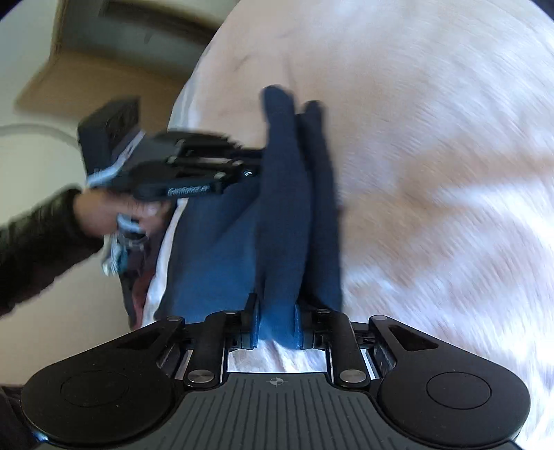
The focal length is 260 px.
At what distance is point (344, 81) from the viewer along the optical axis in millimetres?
213

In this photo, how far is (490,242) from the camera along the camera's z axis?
0.308ft

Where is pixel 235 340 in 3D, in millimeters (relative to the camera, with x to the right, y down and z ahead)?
(-15, 38, 92)

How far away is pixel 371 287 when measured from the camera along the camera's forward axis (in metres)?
0.15

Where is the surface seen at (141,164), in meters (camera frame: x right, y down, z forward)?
(-0.112, -0.063, 0.190)

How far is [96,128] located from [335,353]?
0.731ft

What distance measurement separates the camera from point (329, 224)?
0.17m

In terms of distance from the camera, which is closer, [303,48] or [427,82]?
[427,82]

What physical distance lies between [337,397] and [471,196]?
4.74 inches

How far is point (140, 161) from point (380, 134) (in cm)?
19.4

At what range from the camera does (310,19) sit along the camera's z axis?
306 millimetres

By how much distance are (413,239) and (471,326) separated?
0.06 meters

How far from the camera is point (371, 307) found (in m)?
0.14

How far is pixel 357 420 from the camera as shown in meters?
0.04

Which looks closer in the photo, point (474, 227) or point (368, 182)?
point (474, 227)

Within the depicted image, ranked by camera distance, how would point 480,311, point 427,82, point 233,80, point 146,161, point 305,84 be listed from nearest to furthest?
point 480,311, point 427,82, point 146,161, point 305,84, point 233,80

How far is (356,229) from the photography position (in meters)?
0.17

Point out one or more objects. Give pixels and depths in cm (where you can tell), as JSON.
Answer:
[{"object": "garment", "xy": [284, 207]}, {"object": "wooden cabinet", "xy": [86, 69]}, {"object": "bedcover", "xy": [432, 172], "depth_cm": 12.8}]
